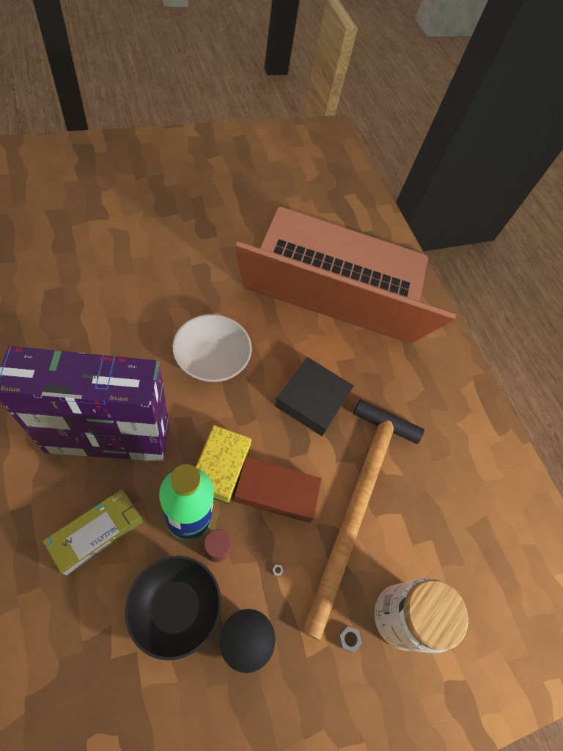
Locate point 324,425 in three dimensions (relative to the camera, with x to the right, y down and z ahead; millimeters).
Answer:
(65, 76, 716)

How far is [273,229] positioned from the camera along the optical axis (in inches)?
36.07

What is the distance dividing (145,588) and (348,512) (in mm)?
284

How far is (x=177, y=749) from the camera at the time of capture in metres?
0.535

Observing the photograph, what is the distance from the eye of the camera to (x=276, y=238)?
906mm

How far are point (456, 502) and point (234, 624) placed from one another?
1.234 ft

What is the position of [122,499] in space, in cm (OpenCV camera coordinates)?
(-20.8, 16.2, 62.1)

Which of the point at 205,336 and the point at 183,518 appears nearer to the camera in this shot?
the point at 183,518

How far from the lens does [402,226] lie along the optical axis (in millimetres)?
991

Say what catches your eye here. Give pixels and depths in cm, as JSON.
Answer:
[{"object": "cylinder", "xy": [217, 545], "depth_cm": 59.7}, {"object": "jar", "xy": [421, 616], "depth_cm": 53.2}]

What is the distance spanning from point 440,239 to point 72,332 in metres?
1.578

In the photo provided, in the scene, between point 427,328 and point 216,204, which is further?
point 216,204

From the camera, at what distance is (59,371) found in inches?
20.35

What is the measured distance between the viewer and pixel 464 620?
1.761ft

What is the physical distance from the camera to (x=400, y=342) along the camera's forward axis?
2.787ft

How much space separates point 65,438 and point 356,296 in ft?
1.445

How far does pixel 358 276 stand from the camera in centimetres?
89.1

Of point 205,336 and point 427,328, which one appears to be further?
point 205,336
